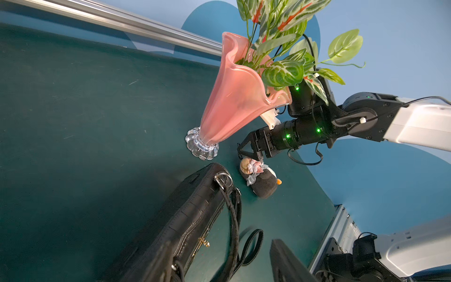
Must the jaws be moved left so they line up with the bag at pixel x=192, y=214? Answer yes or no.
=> Yes.
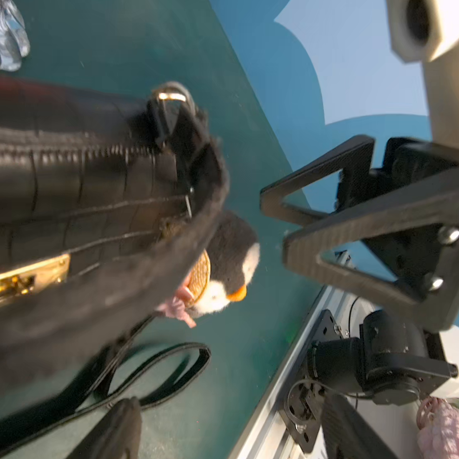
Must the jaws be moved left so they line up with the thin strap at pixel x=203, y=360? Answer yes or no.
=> Yes.
